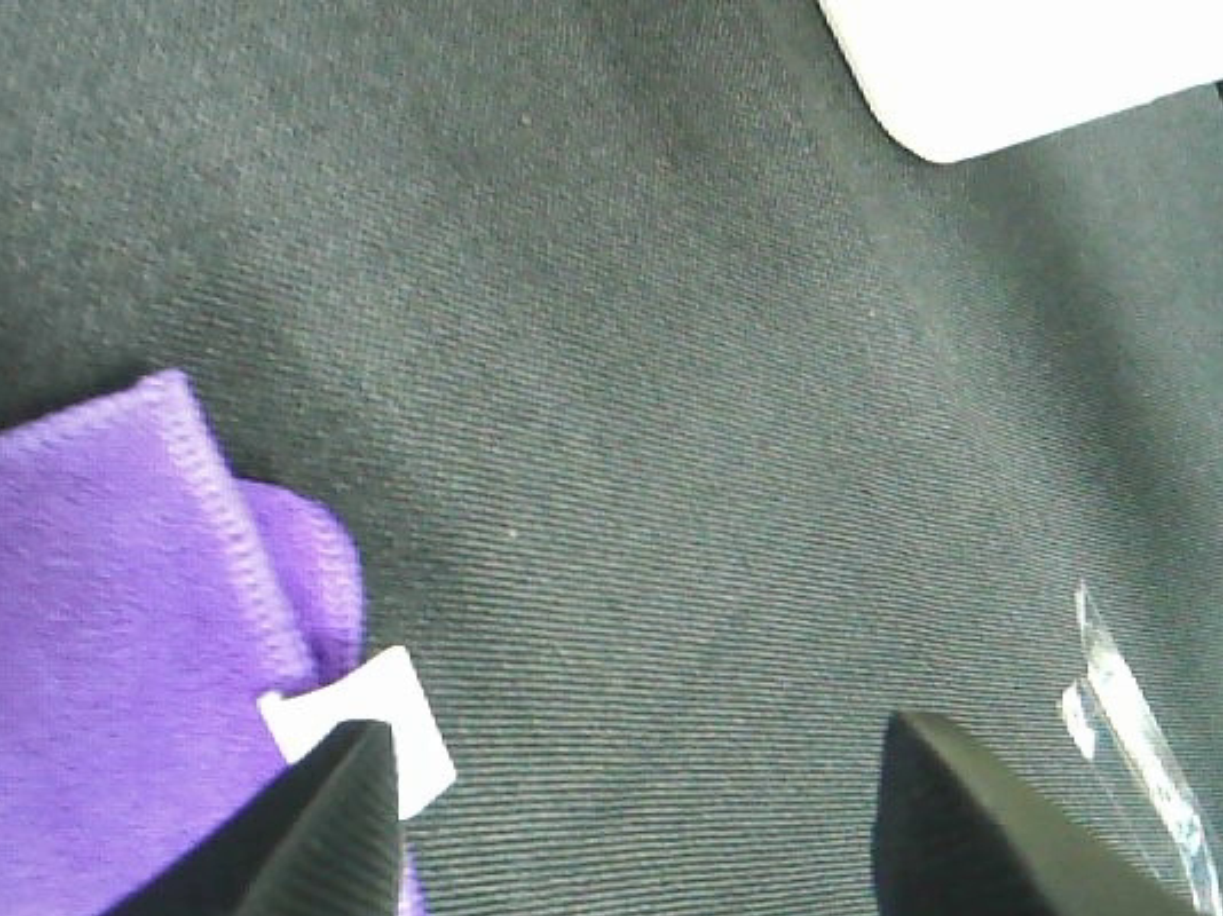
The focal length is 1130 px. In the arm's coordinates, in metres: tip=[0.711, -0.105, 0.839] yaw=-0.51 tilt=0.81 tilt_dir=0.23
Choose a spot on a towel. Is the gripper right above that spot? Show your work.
Towel: pixel (69, 690)
Going straight down, the gripper lands at: (263, 741)
Gap right in the image ≈ -0.034 m
Gap up in the image ≈ 0.009 m
Image right, in the arm's axes = (cos(yaw), sin(yaw)) = (cos(-0.51), sin(-0.51)) = (0.873, -0.488)
Image up, in the arm's axes = (-sin(yaw), cos(yaw)) = (0.488, 0.873)
Move = gap right · image right + gap up · image up = -0.034 · (0.873, -0.488) + 0.009 · (0.488, 0.873) = (-0.025, 0.024) m
Target = tip + move = (0.711, -0.105) + (-0.025, 0.024) = (0.686, -0.081) m
Distance to move = √((-0.025)² + 0.024²) = 0.035 m
Lined up (within 0.02 m)? 0.035 ≥ 0.02, so no
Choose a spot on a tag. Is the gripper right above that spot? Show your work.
Tag: pixel (417, 749)
Going straight down, the gripper lands at: (263, 741)
Gap right in the image ≈ 0.027 m
Gap up in the image ≈ -0.002 m
Image right, in the arm's axes = (cos(yaw), sin(yaw)) = (cos(-0.51), sin(-0.51)) = (0.873, -0.488)
Image up, in the arm's axes = (-sin(yaw), cos(yaw)) = (0.488, 0.873)
Move = gap right · image right + gap up · image up = 0.027 · (0.873, -0.488) + (-0.002) · (0.488, 0.873) = (0.023, -0.015) m
Target = tip + move = (0.711, -0.105) + (0.023, -0.015) = (0.734, -0.120) m
Distance to move = √(0.023² + (-0.015)²) = 0.027 m
Lined up (within 0.02 m)? 0.027 ≥ 0.02, so no
